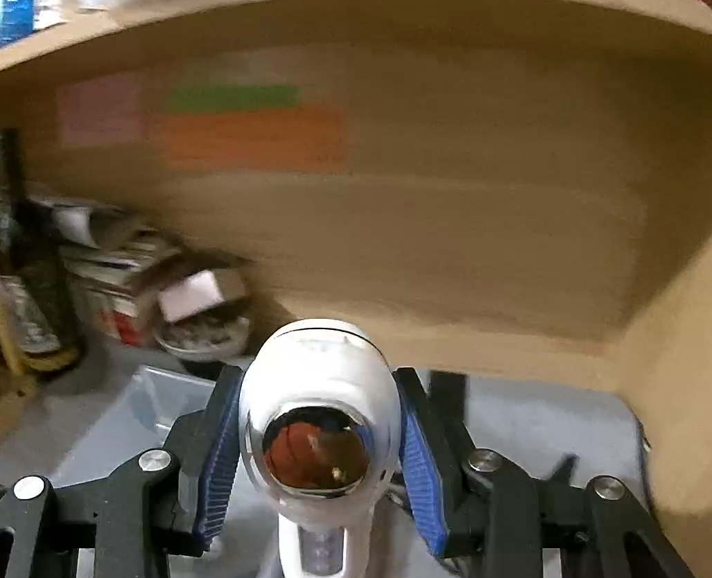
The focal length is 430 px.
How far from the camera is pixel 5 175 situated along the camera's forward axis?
27.7 centimetres

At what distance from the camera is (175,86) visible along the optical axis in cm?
39.0

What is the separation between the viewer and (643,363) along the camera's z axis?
34.5 centimetres

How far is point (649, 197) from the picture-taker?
34.5 centimetres

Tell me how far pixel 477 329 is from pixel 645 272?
19.4 cm

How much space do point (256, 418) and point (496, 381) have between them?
0.358 m

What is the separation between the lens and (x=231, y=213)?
0.446m

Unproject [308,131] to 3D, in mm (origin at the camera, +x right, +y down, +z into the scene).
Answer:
(-44, -152, 392)

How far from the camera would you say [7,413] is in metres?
0.340

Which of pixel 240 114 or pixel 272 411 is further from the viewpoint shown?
pixel 240 114

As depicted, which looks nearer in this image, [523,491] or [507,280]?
[523,491]

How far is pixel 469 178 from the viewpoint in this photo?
1.256ft

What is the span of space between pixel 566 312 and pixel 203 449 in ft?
1.391

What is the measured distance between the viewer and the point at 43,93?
41.0cm

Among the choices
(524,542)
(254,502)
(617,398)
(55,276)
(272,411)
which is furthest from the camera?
(617,398)

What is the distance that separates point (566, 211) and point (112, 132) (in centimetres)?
50.7

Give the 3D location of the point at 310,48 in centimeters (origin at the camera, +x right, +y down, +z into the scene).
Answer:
(-3.9, -22.4, 35.3)

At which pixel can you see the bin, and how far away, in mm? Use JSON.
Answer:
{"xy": [147, 413], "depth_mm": 317}

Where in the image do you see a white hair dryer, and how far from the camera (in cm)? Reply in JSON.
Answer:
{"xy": [320, 364], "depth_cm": 10.9}
